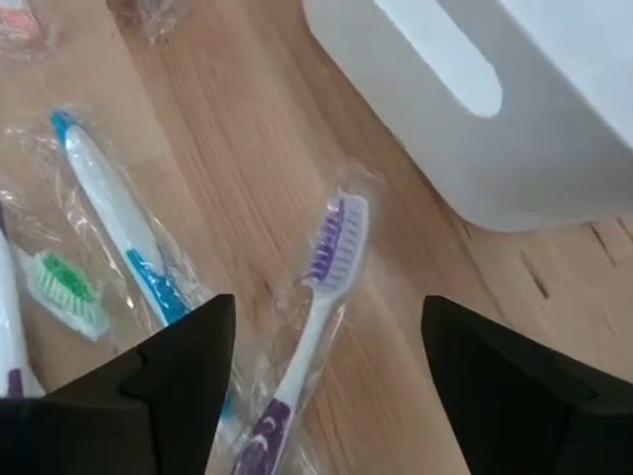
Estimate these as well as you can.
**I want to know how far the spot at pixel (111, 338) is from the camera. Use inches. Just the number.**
5

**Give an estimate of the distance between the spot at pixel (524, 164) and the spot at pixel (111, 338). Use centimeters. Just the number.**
13

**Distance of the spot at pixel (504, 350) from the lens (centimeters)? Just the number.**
8

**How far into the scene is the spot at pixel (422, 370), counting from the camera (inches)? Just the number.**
6

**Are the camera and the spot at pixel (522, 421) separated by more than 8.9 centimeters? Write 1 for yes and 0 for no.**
0

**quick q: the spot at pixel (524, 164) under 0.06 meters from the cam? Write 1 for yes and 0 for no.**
0

